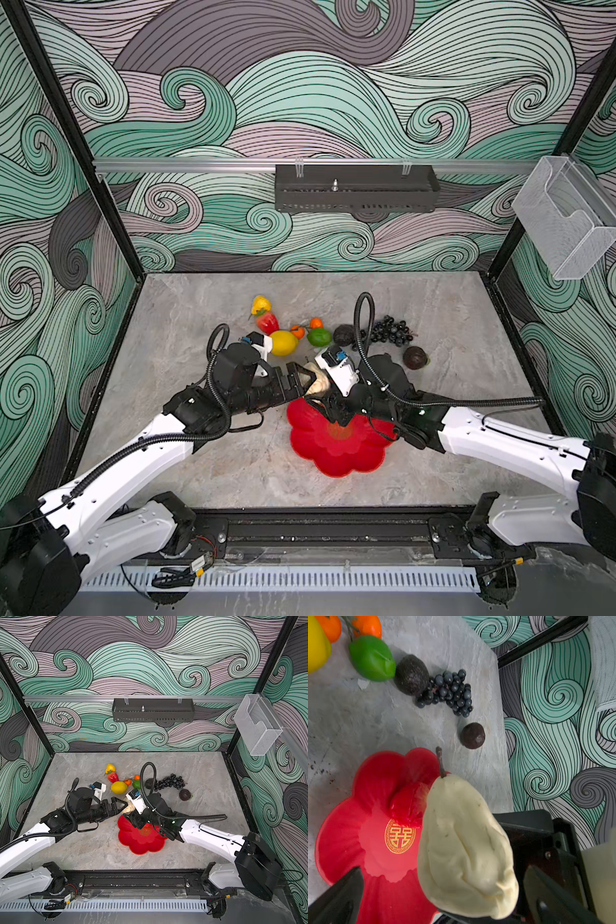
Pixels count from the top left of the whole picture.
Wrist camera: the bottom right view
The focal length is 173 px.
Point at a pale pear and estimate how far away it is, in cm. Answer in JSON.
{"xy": [465, 847], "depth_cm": 9.4}
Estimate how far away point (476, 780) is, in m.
0.486
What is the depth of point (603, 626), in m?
0.494
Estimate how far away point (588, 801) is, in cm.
58.4
